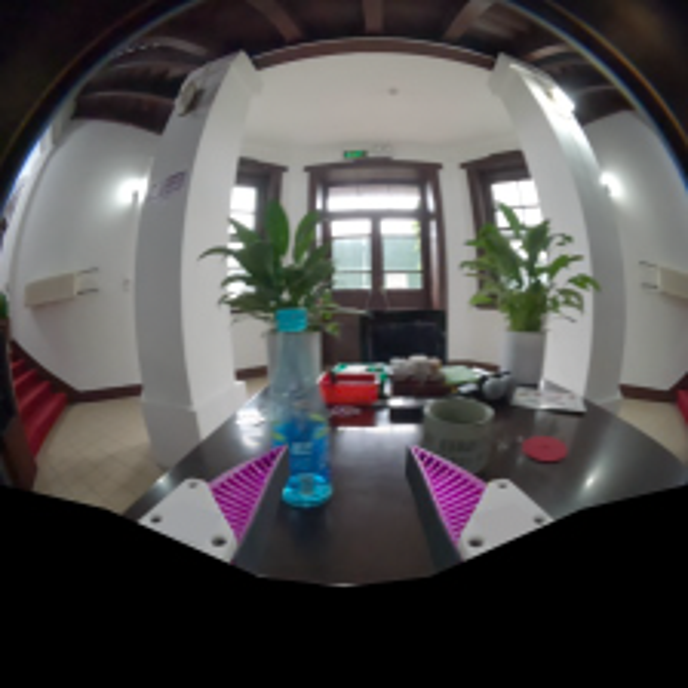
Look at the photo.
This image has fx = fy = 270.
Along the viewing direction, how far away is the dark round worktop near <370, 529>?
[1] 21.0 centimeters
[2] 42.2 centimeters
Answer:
1
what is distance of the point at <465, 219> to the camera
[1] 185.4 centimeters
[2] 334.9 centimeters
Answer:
2
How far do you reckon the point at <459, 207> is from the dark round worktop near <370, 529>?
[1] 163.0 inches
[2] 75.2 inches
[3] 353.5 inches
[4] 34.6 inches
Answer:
1
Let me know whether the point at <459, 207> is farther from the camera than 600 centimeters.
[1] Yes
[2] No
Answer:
2
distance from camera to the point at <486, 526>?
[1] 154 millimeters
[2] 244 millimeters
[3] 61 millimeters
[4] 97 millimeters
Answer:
3
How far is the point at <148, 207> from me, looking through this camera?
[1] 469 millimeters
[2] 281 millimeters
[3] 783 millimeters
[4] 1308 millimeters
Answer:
3
